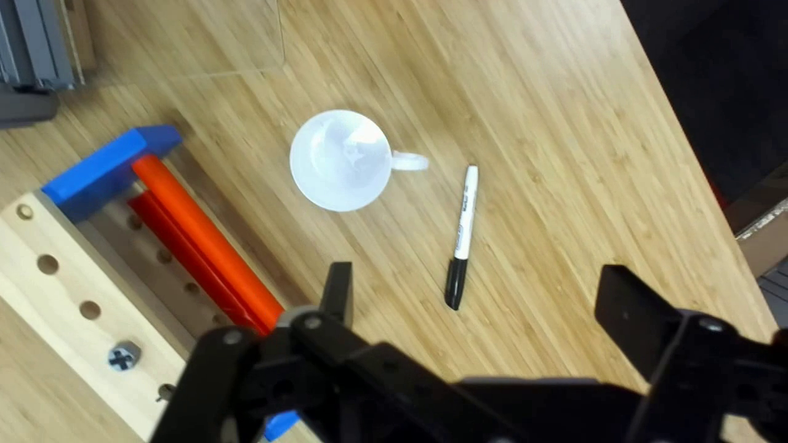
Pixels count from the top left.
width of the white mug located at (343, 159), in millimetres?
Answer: 73 millimetres
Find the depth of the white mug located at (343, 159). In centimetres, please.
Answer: 32.6 centimetres
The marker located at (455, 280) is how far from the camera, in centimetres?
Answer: 42.6 centimetres
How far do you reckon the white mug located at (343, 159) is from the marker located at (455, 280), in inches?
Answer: 6.7 inches
